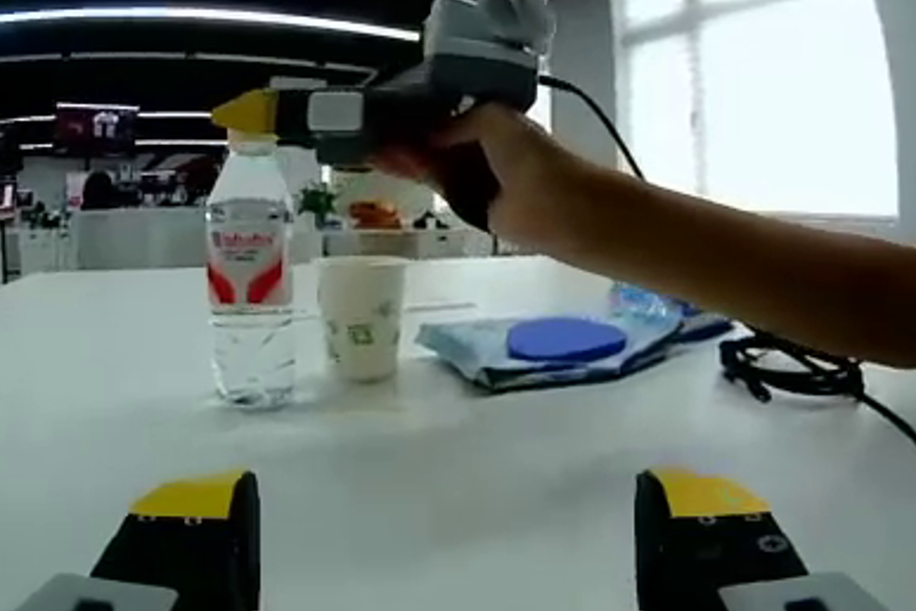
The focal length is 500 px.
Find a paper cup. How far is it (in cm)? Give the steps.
Position in the image: (363, 316)
Endpoints: (320, 314), (400, 322)
Size in the image = √((400 − 320)² + (322 − 314)²) = 80 px
Physical size ≈ 5.8 cm
Depth = focal length × physical size / size in the image = 500 × 5.8 / 80 = 36.2 cm
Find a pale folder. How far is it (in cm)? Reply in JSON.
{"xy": [469, 346], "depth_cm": 38.6}
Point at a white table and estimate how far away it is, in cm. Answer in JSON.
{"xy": [420, 522], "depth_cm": 18.0}
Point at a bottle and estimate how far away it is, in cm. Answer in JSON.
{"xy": [252, 278], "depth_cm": 28.0}
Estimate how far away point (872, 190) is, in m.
1.72
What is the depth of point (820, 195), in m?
1.99
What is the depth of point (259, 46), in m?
4.90
